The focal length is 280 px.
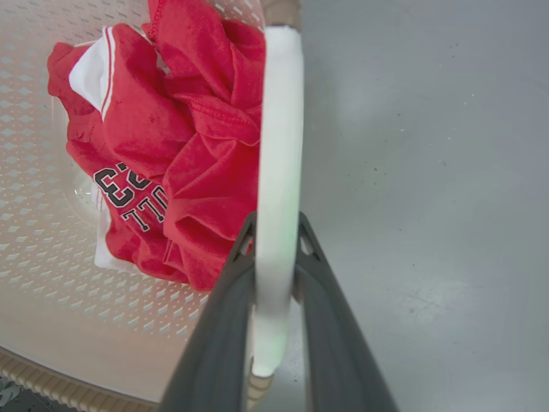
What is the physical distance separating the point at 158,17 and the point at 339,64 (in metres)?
0.150

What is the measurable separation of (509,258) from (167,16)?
35.2cm

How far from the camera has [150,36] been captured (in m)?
0.204

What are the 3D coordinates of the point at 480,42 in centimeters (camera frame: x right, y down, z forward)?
(16.4, -13.1, 22.0)

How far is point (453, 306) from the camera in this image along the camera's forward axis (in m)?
0.284

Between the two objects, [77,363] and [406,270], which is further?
[406,270]

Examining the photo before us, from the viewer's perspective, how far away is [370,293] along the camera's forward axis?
0.302 metres

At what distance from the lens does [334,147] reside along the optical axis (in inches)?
10.63

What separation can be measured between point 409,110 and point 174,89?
19.6 centimetres

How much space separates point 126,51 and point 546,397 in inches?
20.15

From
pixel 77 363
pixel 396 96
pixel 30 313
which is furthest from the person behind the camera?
pixel 396 96

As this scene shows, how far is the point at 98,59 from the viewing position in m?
0.213

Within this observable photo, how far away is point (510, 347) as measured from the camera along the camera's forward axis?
280 mm

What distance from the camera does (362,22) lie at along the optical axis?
0.771 ft

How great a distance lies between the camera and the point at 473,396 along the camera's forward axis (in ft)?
0.997

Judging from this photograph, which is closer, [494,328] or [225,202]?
[225,202]

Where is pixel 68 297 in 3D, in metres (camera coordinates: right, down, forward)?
(-0.167, 0.074, 0.222)

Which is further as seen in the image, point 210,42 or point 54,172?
point 54,172

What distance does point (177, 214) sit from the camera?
0.178m

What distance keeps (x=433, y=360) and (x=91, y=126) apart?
16.38 inches

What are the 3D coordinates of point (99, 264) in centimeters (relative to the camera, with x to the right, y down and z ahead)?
(-15.9, 5.3, 25.2)

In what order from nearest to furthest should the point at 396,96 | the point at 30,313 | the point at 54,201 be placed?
the point at 30,313 → the point at 396,96 → the point at 54,201

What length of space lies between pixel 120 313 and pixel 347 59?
0.280 m
